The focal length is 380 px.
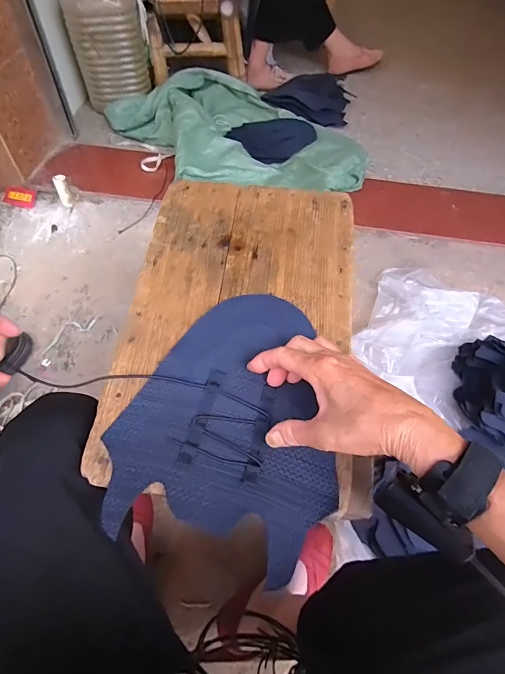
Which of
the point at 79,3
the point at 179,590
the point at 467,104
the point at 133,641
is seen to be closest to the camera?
the point at 133,641

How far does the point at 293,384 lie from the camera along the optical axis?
37.1 centimetres

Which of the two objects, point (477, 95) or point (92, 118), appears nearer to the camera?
point (92, 118)

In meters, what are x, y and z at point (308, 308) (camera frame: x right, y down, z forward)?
(0.061, -0.031, 0.414)

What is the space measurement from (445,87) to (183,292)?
152.3 cm

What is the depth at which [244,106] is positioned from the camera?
123.7 centimetres

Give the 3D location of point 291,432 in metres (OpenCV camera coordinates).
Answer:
(0.032, 0.079, 0.322)

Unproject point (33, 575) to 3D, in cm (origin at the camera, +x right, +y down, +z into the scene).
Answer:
(-21.6, 23.5, 38.7)

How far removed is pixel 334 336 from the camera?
15.75 inches

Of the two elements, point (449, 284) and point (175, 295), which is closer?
point (175, 295)

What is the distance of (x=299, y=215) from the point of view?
46.9 centimetres

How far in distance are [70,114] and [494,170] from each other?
1271mm

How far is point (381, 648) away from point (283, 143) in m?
1.119

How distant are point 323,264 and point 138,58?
1.093 m

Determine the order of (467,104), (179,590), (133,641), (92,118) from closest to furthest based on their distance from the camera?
1. (133,641)
2. (179,590)
3. (92,118)
4. (467,104)

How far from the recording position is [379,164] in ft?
3.686

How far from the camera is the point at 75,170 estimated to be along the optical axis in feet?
3.489

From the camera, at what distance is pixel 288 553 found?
1.025 ft

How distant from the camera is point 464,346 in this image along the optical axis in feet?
2.637

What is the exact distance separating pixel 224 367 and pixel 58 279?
29.03 inches

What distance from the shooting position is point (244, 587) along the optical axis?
2.079 ft

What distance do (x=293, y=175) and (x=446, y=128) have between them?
59.8 centimetres

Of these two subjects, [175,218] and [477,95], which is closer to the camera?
[175,218]
